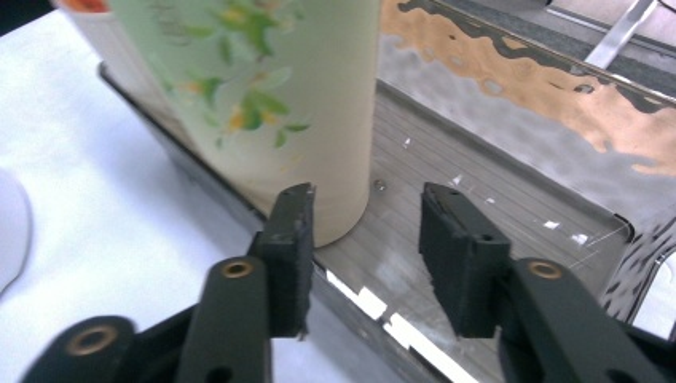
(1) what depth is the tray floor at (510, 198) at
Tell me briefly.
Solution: The range from the camera to the tray floor at (510, 198) is 209 millimetres.
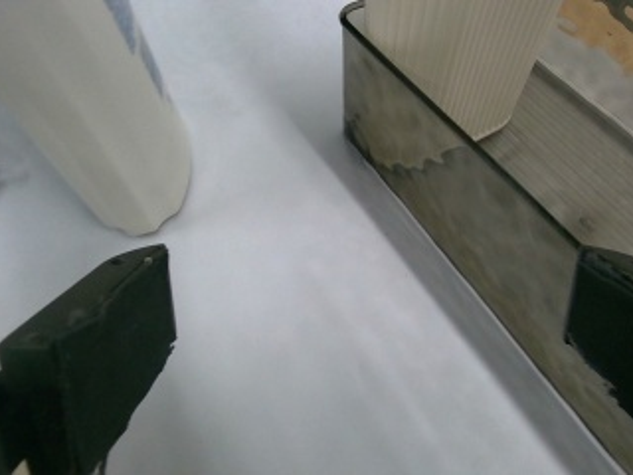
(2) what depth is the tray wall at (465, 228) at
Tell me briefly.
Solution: The range from the camera to the tray wall at (465, 228) is 186 millimetres.
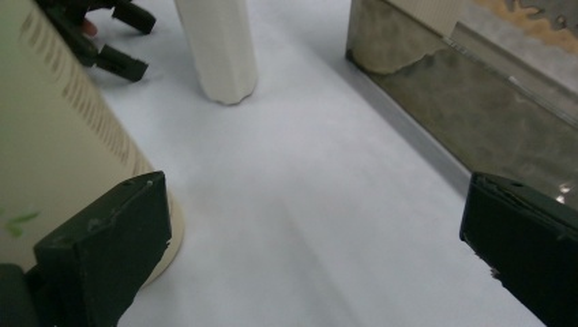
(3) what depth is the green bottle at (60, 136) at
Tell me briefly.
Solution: The range from the camera to the green bottle at (60, 136) is 108 millimetres.
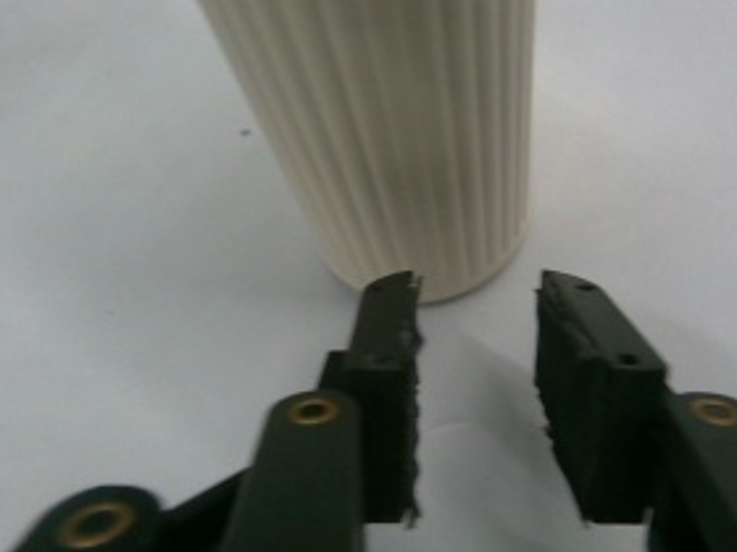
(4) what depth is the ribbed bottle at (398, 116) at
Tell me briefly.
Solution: The range from the camera to the ribbed bottle at (398, 116) is 89 millimetres.
